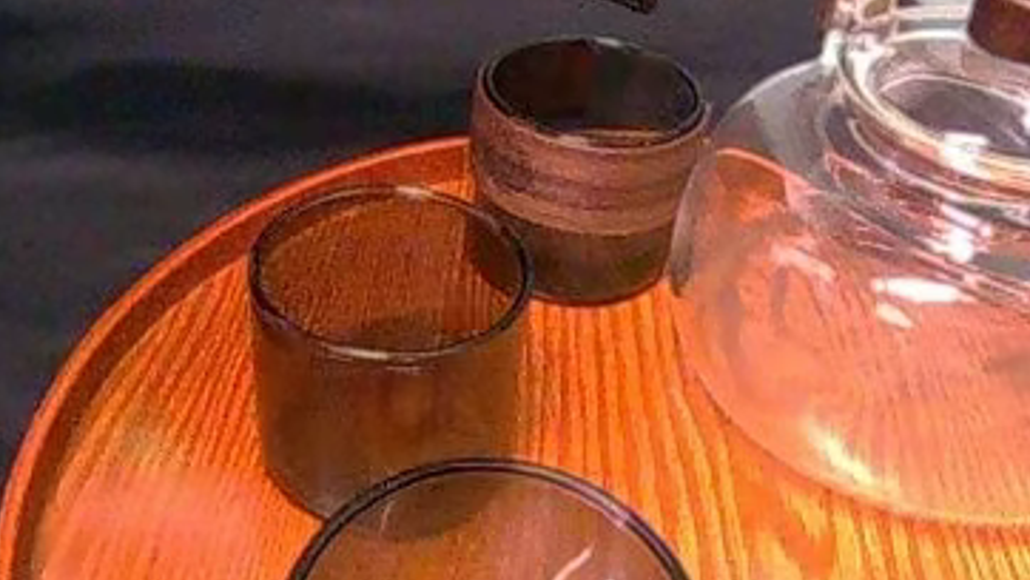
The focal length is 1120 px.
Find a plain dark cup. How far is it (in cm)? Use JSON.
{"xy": [391, 291], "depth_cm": 30.4}
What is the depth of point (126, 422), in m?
0.296
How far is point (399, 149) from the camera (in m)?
0.386
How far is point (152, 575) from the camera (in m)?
0.258
